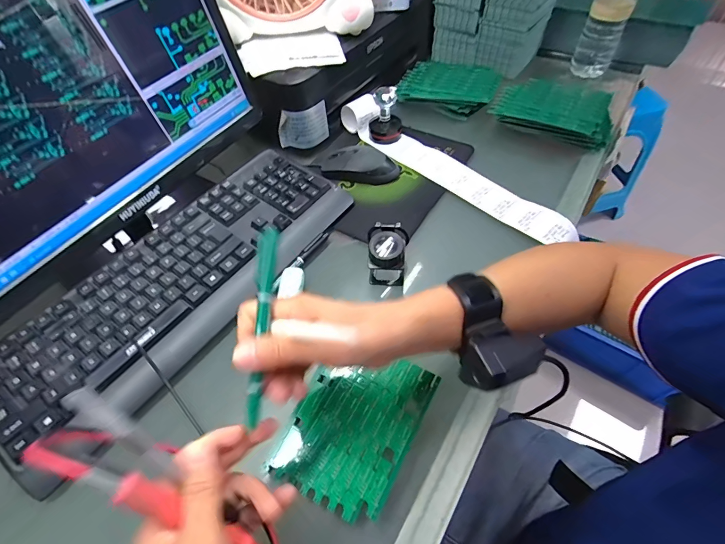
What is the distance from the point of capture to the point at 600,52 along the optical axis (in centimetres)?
66.7

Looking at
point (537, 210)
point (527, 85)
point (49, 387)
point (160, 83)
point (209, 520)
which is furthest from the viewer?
point (527, 85)

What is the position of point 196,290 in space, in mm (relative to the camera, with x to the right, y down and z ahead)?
(-184, 20, 409)

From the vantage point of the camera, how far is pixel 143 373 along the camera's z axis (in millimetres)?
360

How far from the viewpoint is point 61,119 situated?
0.357 metres

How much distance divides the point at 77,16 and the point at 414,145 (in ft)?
1.407

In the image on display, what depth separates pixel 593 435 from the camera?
4.002 ft

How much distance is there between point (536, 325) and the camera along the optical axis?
0.317 metres

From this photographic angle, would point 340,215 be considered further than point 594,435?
No

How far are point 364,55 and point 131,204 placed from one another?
1.388 feet

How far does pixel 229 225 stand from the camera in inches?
18.16

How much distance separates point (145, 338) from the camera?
37.6 centimetres

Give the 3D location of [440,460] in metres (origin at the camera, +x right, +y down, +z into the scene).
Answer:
(0.069, 0.168, 0.328)

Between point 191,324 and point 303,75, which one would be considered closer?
point 191,324

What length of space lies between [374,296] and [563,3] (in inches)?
26.48

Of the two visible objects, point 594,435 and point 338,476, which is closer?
point 338,476

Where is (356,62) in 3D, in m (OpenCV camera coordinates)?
(-0.010, -0.336, 0.590)

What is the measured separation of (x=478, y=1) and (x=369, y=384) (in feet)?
2.251

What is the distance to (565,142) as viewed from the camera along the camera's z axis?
1.790 feet

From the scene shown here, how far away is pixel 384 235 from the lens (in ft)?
1.323

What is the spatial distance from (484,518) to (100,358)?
0.486m

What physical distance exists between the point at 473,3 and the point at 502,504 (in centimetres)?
79.8

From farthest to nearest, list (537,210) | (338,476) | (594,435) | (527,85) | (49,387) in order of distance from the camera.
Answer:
(594,435)
(527,85)
(537,210)
(49,387)
(338,476)
